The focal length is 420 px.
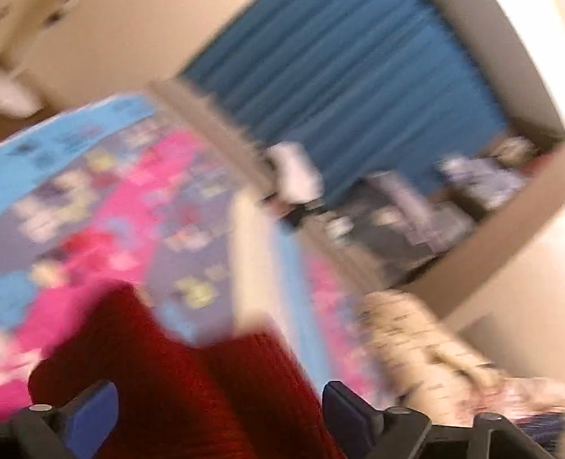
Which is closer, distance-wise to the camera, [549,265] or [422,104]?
[549,265]

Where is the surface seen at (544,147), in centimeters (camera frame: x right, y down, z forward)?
(195.0, -66.1, 264.3)

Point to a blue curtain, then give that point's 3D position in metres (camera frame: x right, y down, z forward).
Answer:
(360, 95), at (0.543, -0.910, 2.727)

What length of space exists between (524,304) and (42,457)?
113.80 inches

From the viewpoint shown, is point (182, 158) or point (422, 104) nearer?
point (182, 158)

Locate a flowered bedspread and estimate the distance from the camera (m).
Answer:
(100, 225), 0.605 m

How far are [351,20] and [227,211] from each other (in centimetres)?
195.7

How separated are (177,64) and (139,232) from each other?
1.48 metres

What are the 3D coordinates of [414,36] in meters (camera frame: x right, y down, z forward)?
(0.948, -1.356, 2.629)

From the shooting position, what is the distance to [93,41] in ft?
5.69

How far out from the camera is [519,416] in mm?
1356

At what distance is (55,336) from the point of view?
1.206 ft

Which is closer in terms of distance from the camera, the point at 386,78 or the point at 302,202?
the point at 302,202

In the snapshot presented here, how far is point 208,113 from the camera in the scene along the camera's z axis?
2213 mm

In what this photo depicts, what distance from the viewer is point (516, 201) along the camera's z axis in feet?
8.07

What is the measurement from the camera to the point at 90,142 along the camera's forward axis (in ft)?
2.62

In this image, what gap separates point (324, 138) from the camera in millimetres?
2798

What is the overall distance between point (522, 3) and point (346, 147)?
1.58m

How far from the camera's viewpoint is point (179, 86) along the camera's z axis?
2149 millimetres
